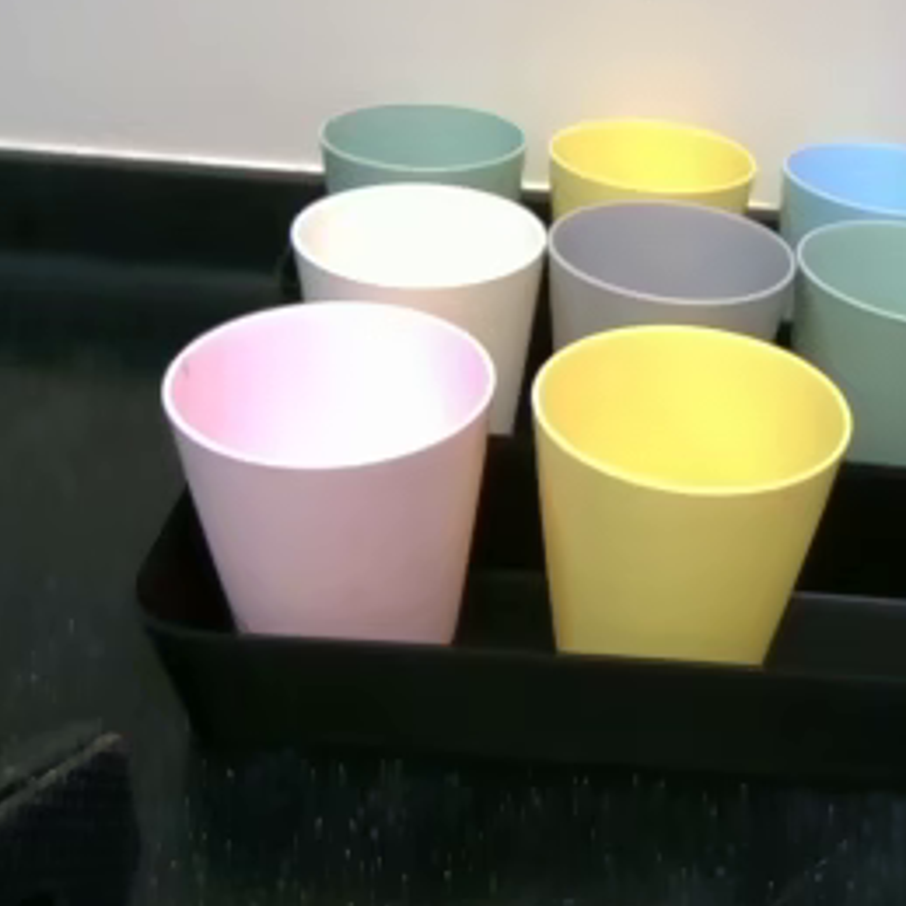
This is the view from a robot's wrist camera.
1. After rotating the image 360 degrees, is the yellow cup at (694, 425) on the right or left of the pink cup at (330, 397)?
right
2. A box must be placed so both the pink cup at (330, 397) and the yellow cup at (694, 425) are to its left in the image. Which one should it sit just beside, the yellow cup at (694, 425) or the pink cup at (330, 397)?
the yellow cup
